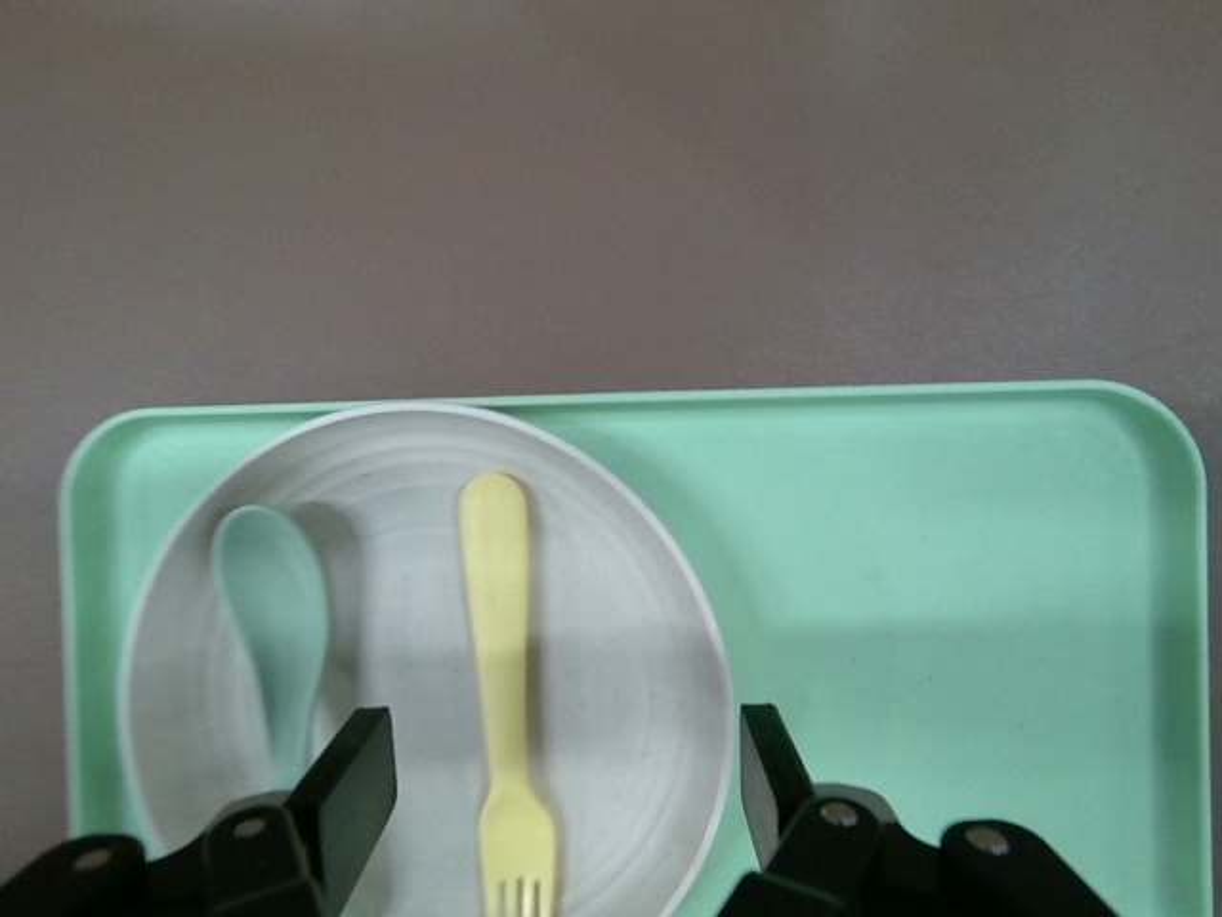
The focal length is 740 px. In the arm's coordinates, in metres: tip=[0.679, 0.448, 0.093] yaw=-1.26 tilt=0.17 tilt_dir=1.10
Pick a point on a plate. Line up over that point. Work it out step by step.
Plate: at (632, 629)
Where the gripper would land: (611, 639)
Error right in the image ≈ 0.008 m
Error up in the image ≈ 0.004 m
Image right, in the arm's axes = (cos(yaw), sin(yaw)) = (cos(-1.26), sin(-1.26)) = (0.306, -0.952)
Image up, in the arm's axes = (-sin(yaw), cos(yaw)) = (0.952, 0.306)
Move = error right × image right + error up × image up = 0.008 × (0.306, -0.952) + 0.004 × (0.952, 0.306) = (0.006, -0.006) m
Goal = tip + move = (0.679, 0.448) + (0.006, -0.006) = (0.685, 0.442) m
Distance to move = √(0.006² + (-0.006)²) = 0.008 m
Already lined up (within 0.02 m)? 0.008 < 0.02, so yes
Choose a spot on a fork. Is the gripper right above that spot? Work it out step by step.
Fork: at (499, 650)
Where the gripper would land: (611, 639)
Error right in the image ≈ -0.037 m
Error up in the image ≈ -0.002 m
Image right, in the arm's axes = (cos(yaw), sin(yaw)) = (cos(-1.26), sin(-1.26)) = (0.306, -0.952)
Image up, in the arm's axes = (-sin(yaw), cos(yaw)) = (0.952, 0.306)
Move = error right × image right + error up × image up = -0.037 × (0.306, -0.952) + (-0.002) × (0.952, 0.306) = (-0.013, 0.035) m
Goal = tip + move = (0.679, 0.448) + (-0.013, 0.035) = (0.666, 0.483) m
Distance to move = √((-0.013)² + 0.035²) = 0.037 m
Lined up (within 0.02 m)? 0.037 ≥ 0.02, so no
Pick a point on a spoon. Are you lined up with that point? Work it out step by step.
Spoon: at (270, 621)
Where the gripper would land: (611, 639)
Error right in the image ≈ -0.113 m
Error up in the image ≈ 0.009 m
Image right, in the arm's axes = (cos(yaw), sin(yaw)) = (cos(-1.26), sin(-1.26)) = (0.306, -0.952)
Image up, in the arm's axes = (-sin(yaw), cos(yaw)) = (0.952, 0.306)
Move = error right × image right + error up × image up = -0.113 × (0.306, -0.952) + 0.009 × (0.952, 0.306) = (-0.026, 0.110) m
Goal = tip + move = (0.679, 0.448) + (-0.026, 0.110) = (0.653, 0.558) m
Distance to move = √((-0.026)² + 0.110²) = 0.113 m
Lined up (within 0.02 m)? 0.113 ≥ 0.02, so no
